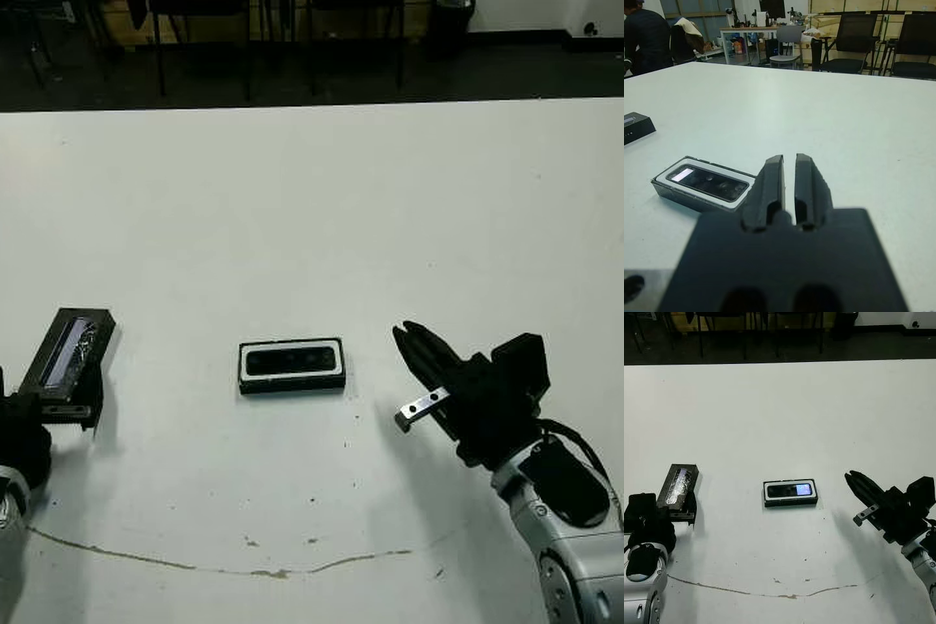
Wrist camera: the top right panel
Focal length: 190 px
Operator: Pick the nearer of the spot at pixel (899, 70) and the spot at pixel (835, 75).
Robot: The spot at pixel (835, 75).
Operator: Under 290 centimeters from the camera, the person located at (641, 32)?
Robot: Yes.
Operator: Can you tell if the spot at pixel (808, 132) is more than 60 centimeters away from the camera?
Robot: No.
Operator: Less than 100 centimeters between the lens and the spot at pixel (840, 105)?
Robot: Yes.
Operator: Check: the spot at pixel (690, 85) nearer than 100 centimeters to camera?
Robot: Yes.
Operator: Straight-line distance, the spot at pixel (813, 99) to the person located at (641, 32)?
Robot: 235.2 centimeters.
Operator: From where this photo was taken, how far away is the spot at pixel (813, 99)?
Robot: 43.9 centimeters.
